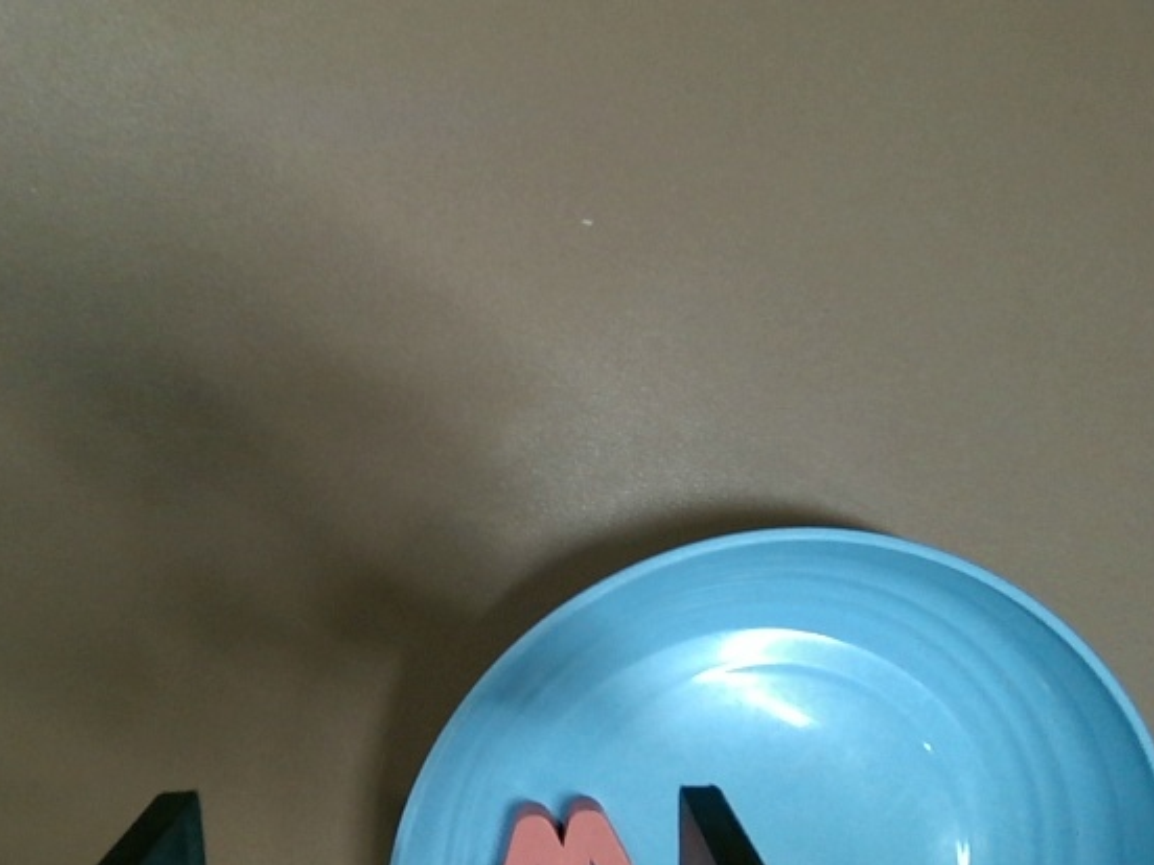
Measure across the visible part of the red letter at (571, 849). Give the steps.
Physical size ~ 3.0 cm
Edge pixels: (506, 855), (621, 845)
Size in pixels = sqrt((621 - 506)**2 + (855 - 845)**2) = 115 px
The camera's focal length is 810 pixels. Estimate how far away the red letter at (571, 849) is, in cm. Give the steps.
Depth = focal length * physical size / size in pixels = 810 * 3.0 / 115 = 21.1 cm
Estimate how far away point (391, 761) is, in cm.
21.4
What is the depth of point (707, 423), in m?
0.210
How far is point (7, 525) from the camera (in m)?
0.204
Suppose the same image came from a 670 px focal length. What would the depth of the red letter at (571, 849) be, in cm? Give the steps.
Depth = focal length * physical size / size in pixels = 670 * 3.0 / 115 = 17.5 cm
